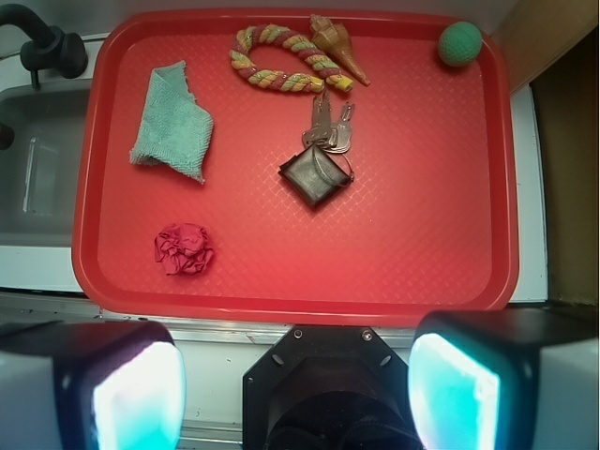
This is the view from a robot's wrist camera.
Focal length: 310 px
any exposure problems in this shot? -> Yes, the glowing areas on the gripper fingers are blown out to white and cyan.
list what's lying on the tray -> A teal cloth, a twisted multicolored rope, a spiral shell, a green ball, keys with a small dark pouch, and a crumpled pinkish-red wad.
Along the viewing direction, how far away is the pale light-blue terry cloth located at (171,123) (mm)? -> 299 mm
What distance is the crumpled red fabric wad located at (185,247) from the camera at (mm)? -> 258 mm
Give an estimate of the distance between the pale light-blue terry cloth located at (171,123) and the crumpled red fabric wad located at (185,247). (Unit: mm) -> 130 mm
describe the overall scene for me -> A wrist or gripper camera looks down at a red tray with a handful of small loose items spread over it. A gray sink with a dark faucet is on the left and a brown surface is on the right. The gripper's two fingers glow cyan at the bottom of the frame.
